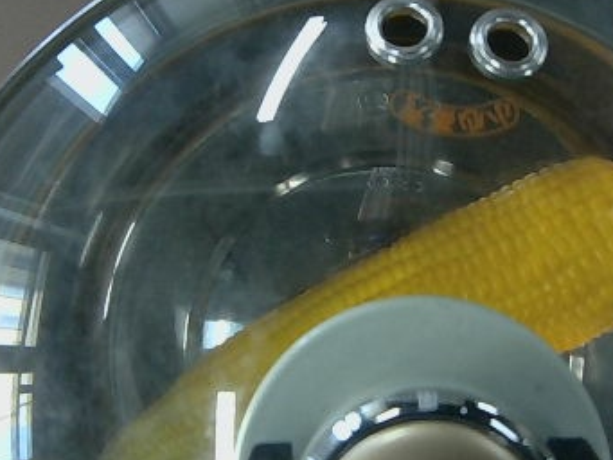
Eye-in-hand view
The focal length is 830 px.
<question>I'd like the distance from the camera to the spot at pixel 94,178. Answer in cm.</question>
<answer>20.3 cm from the camera.</answer>
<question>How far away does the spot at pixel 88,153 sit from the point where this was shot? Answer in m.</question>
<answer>Close to 0.200 m.</answer>
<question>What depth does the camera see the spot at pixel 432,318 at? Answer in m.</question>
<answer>0.149 m from the camera.</answer>
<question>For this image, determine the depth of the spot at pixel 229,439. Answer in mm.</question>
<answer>Estimated at 224 mm.</answer>
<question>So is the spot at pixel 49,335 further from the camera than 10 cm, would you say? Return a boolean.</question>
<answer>True</answer>
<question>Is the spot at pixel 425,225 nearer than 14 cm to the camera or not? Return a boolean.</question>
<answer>False</answer>
